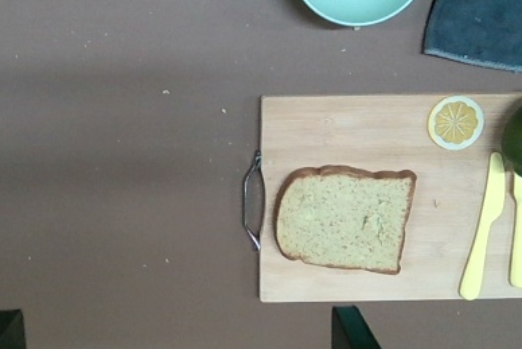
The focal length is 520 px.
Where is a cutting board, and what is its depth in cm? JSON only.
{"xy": [365, 131], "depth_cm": 54.6}
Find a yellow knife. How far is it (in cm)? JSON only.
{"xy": [497, 185], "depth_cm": 55.8}
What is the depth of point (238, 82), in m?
0.55
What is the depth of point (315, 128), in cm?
54.5
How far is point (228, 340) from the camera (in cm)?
61.3
